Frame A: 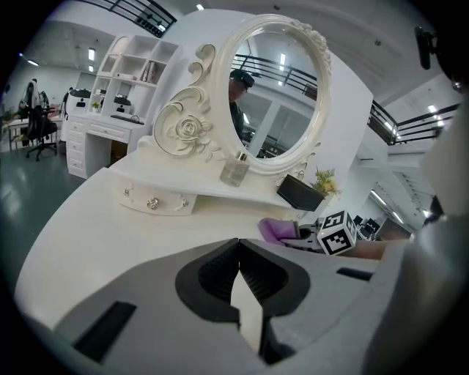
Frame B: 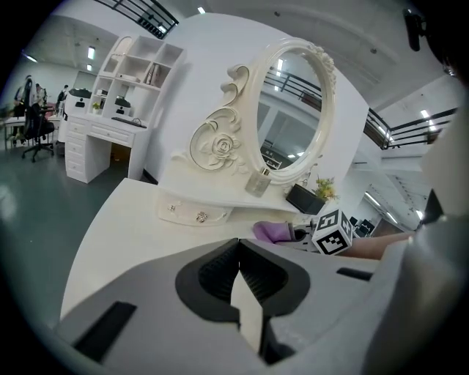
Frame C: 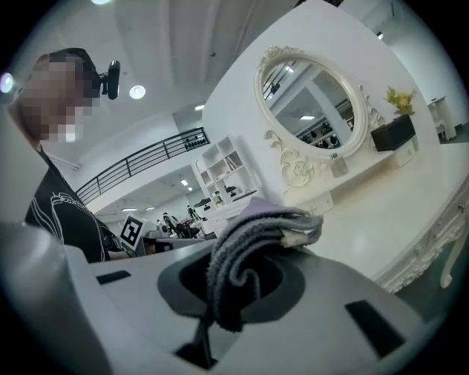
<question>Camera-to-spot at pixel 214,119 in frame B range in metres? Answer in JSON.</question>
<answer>{"estimate_m": 0.26}</answer>
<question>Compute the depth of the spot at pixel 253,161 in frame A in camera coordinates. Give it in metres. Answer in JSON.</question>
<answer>{"estimate_m": 0.37}</answer>
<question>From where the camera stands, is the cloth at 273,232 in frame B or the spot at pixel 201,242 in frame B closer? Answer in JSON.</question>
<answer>{"estimate": "spot at pixel 201,242 in frame B"}</answer>
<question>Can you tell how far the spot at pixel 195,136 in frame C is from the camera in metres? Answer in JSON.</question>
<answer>{"estimate_m": 3.67}</answer>
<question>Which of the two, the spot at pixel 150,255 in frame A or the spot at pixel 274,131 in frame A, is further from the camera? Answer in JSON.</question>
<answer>{"estimate": "spot at pixel 274,131 in frame A"}</answer>
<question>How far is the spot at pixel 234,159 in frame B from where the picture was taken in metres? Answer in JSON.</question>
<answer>{"estimate_m": 0.34}</answer>
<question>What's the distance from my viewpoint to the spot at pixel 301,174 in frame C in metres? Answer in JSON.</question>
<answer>{"estimate_m": 0.46}</answer>
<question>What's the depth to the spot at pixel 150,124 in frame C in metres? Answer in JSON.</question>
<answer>{"estimate_m": 3.29}</answer>
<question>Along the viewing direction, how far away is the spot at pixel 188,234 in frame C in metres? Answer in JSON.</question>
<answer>{"estimate_m": 2.59}</answer>
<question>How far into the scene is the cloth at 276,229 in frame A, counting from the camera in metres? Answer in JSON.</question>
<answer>{"estimate_m": 0.31}</answer>
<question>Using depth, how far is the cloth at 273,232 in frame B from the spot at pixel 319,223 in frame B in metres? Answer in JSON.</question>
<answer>{"estimate_m": 0.13}</answer>
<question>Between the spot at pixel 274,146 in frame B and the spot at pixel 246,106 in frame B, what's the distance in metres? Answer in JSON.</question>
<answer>{"estimate_m": 3.04}</answer>
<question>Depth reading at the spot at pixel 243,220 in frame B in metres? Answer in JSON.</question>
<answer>{"estimate_m": 0.37}</answer>
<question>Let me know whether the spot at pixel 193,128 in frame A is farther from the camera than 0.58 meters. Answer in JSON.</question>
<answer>{"estimate": false}</answer>
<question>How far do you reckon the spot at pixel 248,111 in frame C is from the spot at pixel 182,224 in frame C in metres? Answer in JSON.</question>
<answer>{"estimate_m": 2.89}</answer>
